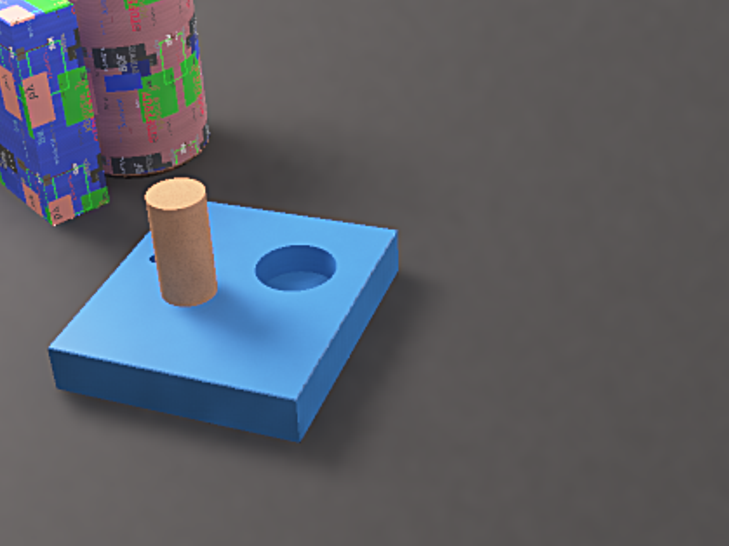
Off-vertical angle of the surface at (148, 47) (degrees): 0
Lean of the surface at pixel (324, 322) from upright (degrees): 90
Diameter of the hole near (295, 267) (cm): 4
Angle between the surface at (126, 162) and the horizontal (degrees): 90
